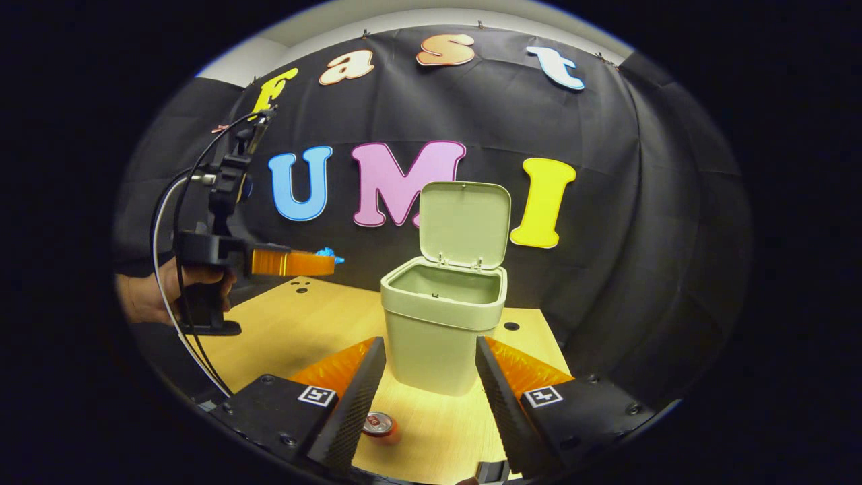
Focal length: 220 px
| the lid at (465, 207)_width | 192 mm |
